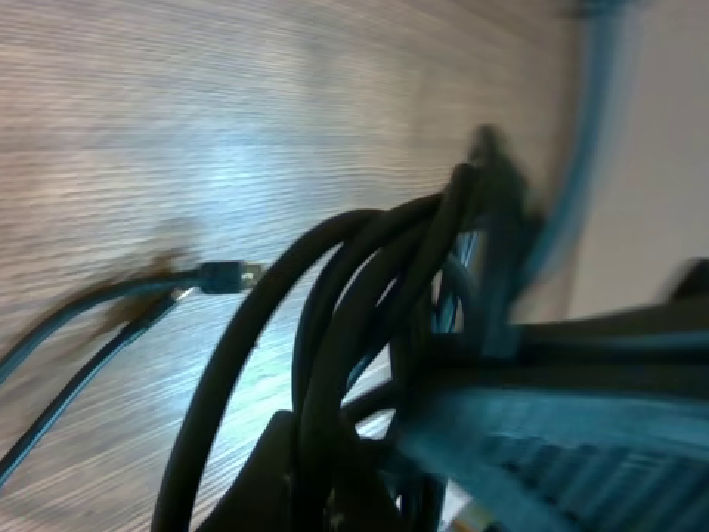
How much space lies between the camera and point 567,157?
23.73 inches

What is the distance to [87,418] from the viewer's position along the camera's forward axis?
0.648 feet

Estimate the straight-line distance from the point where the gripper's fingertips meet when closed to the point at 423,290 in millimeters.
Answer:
38

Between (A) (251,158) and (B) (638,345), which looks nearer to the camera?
(B) (638,345)

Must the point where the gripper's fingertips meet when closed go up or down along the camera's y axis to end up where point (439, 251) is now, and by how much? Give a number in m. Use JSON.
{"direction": "up", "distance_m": 0.037}

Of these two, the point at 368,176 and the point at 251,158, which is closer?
the point at 251,158

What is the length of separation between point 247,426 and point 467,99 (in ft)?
0.96

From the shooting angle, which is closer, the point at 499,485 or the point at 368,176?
the point at 499,485

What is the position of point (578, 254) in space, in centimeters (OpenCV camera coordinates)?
(33.1, -1.7, 74.1)

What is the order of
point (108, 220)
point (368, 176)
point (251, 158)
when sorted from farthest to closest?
1. point (368, 176)
2. point (251, 158)
3. point (108, 220)

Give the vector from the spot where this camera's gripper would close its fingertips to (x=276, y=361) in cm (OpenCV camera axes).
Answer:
(-3.7, 2.3, 18.7)

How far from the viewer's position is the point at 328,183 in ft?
0.93

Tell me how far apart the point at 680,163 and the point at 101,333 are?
0.72m

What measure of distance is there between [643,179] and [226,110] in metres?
0.65

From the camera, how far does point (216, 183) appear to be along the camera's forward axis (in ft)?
0.73

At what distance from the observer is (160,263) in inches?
8.20

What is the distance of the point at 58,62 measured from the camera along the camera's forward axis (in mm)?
160

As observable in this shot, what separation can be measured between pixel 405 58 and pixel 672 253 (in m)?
0.55

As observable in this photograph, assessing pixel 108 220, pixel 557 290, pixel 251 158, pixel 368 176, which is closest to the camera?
pixel 108 220

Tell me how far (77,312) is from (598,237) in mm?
723

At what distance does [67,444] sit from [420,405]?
7.01 inches

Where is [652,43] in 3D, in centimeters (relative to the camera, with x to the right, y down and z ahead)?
(37.9, -28.5, 64.2)

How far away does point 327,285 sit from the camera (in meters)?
0.10

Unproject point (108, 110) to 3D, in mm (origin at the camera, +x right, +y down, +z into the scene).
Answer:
(-95, -60, 177)

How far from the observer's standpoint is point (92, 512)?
0.684 feet

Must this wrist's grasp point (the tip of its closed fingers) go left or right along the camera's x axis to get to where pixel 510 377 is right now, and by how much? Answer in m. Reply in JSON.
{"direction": "right", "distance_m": 0.036}

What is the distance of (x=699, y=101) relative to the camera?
2.055 ft
